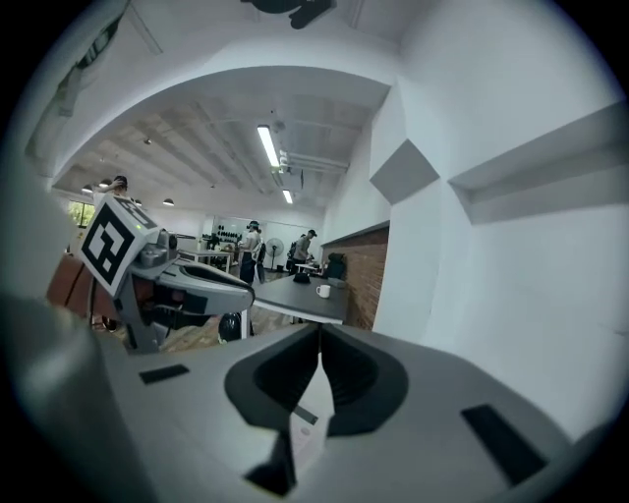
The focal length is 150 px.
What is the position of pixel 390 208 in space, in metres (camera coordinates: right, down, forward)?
(0.491, -0.281, 0.979)

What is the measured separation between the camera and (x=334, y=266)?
2.549 m

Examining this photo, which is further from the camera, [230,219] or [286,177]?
[230,219]

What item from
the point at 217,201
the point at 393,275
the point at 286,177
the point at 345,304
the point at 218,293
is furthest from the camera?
the point at 217,201

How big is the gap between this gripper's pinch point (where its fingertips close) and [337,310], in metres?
0.955

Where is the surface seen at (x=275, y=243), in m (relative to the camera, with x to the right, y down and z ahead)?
(-1.600, -0.173, 5.016)

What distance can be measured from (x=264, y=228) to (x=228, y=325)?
4.242 m

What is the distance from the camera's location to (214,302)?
0.113 meters

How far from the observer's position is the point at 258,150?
322.3 centimetres

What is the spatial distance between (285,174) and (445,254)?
3.558 metres

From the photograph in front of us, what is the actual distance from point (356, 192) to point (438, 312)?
1811 mm

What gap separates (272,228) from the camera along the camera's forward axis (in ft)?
16.488

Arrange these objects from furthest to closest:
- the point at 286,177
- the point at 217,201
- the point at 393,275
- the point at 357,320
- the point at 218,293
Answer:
the point at 217,201, the point at 286,177, the point at 357,320, the point at 393,275, the point at 218,293

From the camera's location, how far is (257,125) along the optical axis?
7.705 feet

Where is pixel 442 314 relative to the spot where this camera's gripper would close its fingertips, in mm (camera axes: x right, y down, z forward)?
(462, 199, 330)

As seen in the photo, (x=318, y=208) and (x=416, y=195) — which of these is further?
(x=318, y=208)

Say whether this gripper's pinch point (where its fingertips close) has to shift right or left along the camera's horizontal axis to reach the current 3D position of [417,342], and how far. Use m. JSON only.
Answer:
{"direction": "right", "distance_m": 0.374}

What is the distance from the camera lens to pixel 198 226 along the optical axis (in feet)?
15.405

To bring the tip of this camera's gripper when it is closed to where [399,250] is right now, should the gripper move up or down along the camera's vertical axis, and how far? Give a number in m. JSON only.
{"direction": "up", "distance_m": 0.043}

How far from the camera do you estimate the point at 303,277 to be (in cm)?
173.3

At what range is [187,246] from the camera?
2.811m

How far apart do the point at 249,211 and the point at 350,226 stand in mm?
4327

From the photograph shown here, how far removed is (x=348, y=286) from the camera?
212.3 cm

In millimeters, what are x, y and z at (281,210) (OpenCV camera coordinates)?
(-1407, -1318, 5015)

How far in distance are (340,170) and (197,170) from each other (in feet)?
15.267

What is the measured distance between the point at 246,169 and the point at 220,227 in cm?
231.2

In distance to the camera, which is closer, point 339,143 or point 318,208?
point 339,143
